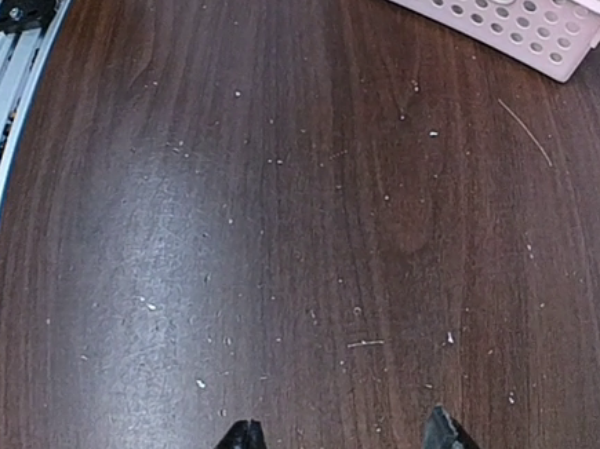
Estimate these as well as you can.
Question: If a marble started at the pink perforated plastic basket at pixel 548,22 and rolled straight toward the left edge of the photo, would it cross the photo's centre line?
[1] yes
[2] no
Answer: 1

Question: Drag the pink perforated plastic basket at pixel 548,22 horizontally toward the nearest side edge of the frame. Which of its sides is at the back, right or left?
[1] right
[2] left
Answer: 2

